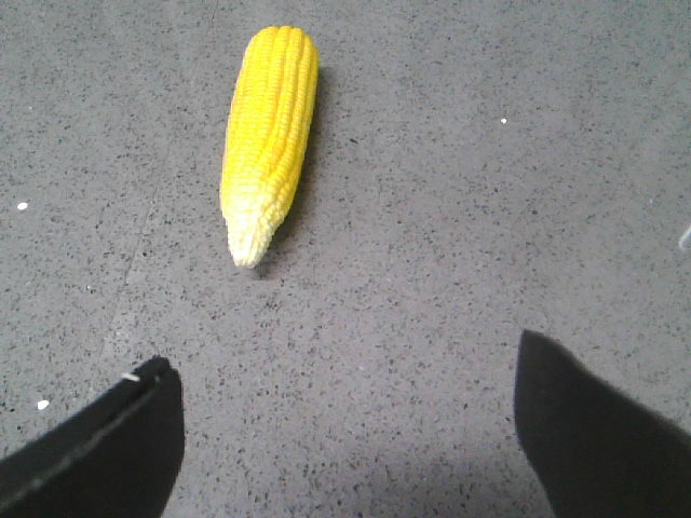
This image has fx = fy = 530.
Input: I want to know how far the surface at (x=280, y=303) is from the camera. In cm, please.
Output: 29.1
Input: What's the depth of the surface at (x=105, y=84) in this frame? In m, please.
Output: 0.395
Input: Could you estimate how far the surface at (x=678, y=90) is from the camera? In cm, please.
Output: 38.8
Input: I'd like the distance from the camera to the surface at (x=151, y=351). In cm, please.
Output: 27.6
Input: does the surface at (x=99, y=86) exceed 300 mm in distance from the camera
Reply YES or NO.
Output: YES.
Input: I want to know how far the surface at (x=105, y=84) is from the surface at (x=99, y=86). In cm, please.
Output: 0.4
